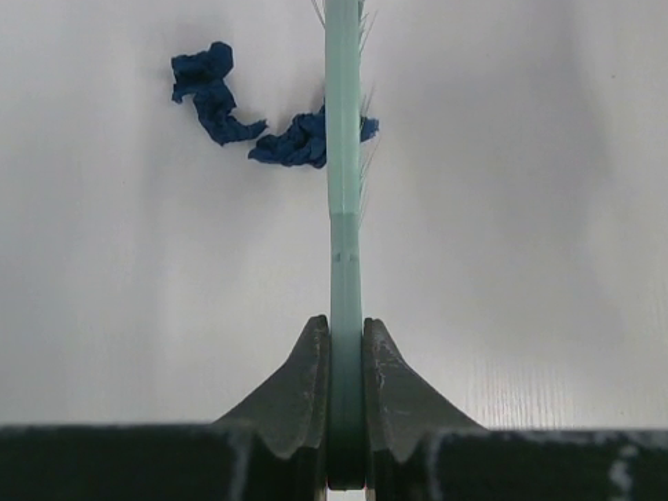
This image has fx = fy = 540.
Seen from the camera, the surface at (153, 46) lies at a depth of 16 in.
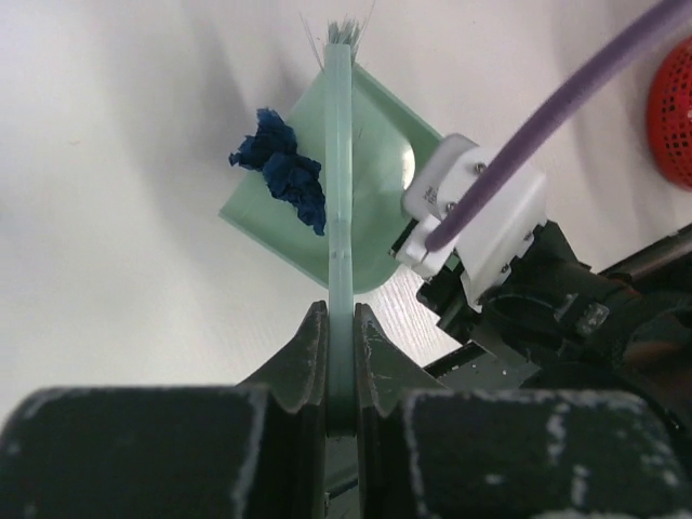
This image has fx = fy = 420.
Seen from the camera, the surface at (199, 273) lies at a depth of 13 in.
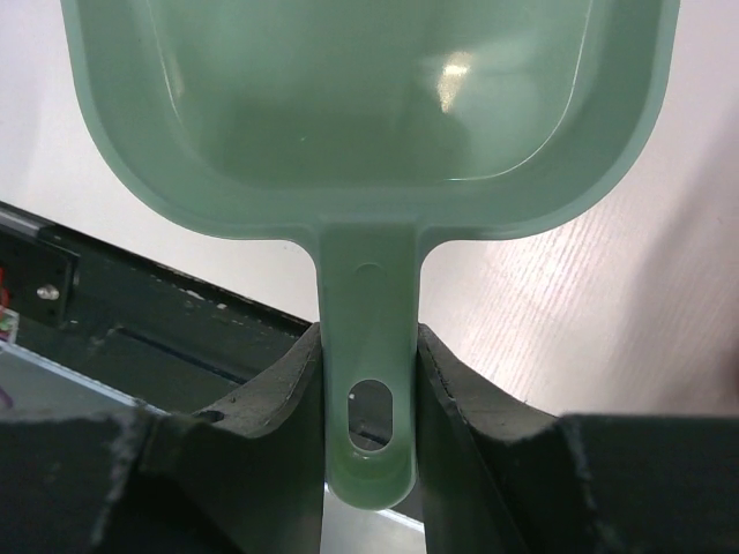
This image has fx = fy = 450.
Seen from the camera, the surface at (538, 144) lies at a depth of 5 in.
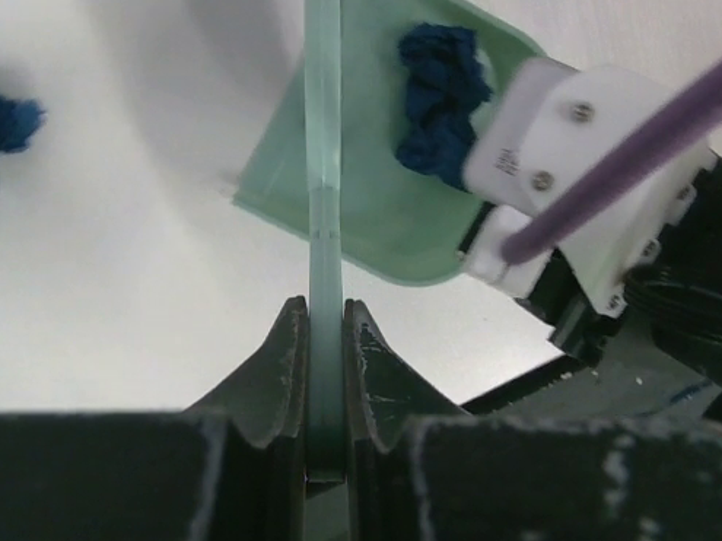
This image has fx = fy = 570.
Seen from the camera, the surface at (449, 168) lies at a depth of 12 in.
